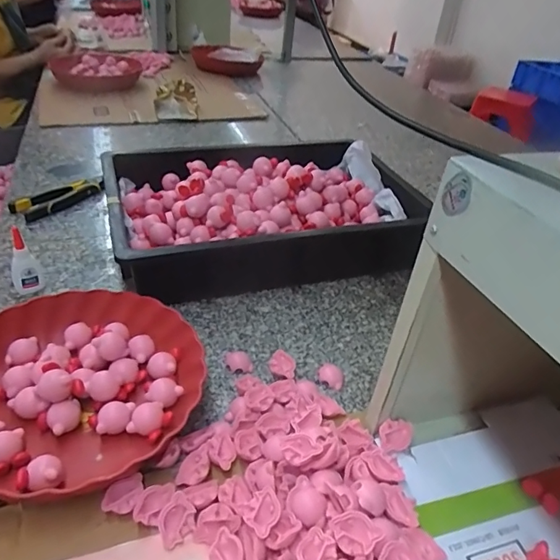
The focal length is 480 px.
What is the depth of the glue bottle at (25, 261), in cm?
58.7
